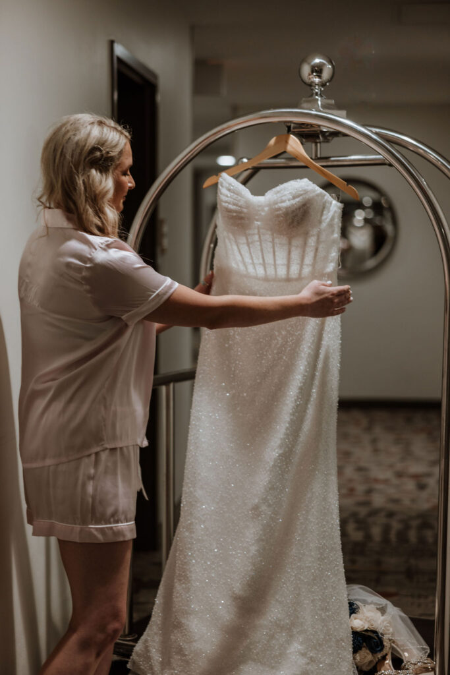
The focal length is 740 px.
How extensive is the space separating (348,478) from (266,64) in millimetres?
2915

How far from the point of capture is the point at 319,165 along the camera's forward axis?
1.95m

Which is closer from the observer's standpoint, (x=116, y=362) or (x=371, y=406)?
(x=116, y=362)

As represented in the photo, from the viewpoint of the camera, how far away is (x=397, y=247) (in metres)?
7.31

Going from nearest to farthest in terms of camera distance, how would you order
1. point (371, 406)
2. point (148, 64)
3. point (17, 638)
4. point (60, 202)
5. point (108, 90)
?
point (60, 202) → point (17, 638) → point (108, 90) → point (148, 64) → point (371, 406)

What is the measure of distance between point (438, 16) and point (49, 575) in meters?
3.91

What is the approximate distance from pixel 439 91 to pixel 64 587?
16.2 feet

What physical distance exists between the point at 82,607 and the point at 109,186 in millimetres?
866

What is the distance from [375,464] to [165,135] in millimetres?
2874

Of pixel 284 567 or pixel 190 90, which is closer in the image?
pixel 284 567

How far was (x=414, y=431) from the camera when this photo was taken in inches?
251

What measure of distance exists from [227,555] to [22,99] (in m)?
1.26

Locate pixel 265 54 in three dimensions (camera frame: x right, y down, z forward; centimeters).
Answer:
(27, -189, 493)

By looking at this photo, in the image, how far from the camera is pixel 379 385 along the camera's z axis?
7.26 m

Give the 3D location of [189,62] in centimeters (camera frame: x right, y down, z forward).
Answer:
(-19, -146, 393)

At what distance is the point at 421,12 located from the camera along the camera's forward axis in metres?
4.32

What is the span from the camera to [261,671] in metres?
1.80

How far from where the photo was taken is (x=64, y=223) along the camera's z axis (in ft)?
4.87

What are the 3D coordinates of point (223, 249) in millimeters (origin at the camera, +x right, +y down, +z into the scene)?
(-3, -227, 1909)

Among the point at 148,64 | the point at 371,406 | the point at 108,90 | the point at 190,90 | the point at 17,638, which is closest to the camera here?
the point at 17,638

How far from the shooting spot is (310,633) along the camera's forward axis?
180 centimetres

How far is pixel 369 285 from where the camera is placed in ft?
24.1

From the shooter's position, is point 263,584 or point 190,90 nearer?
point 263,584
